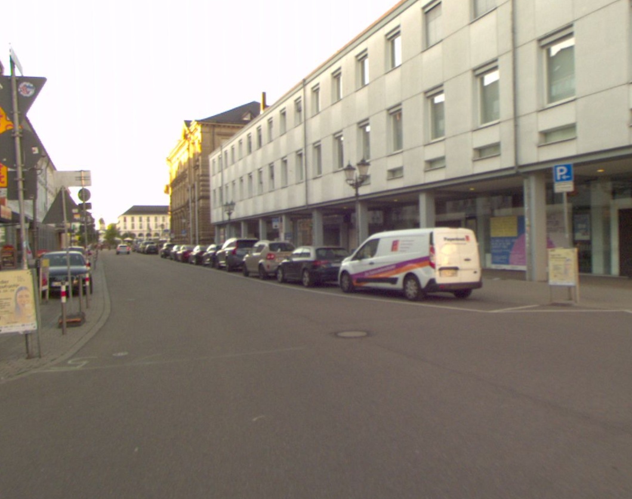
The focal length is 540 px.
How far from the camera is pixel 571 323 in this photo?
9.59m

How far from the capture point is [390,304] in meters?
13.5

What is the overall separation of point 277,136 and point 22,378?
3454cm

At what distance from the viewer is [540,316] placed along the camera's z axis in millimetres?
10920

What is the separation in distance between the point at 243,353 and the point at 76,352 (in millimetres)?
2790

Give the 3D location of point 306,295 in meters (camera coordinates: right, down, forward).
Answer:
(-0.17, 1.38, 16.27)

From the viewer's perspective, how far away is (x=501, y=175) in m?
17.6

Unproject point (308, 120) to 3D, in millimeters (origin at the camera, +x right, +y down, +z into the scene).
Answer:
(-193, -8068, 34214)

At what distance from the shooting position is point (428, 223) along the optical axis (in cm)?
2261

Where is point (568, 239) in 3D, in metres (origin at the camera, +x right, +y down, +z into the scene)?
(9.19, -0.34, 18.84)

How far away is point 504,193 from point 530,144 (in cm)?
695

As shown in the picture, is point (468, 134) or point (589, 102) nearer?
point (589, 102)

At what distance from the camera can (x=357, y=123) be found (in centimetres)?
2761

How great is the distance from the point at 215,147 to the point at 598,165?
62632 mm

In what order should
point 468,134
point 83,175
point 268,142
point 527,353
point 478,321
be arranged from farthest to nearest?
point 268,142, point 468,134, point 83,175, point 478,321, point 527,353

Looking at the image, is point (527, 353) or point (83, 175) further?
point (83, 175)

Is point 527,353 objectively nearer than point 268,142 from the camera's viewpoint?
Yes

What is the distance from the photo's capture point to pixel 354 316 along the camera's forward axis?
1144 centimetres

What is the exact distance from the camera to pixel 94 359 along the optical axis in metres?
8.37

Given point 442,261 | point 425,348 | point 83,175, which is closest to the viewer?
point 425,348

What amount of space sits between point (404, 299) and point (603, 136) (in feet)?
22.1

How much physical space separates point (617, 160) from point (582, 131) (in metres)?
1.31

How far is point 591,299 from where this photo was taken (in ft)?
42.6
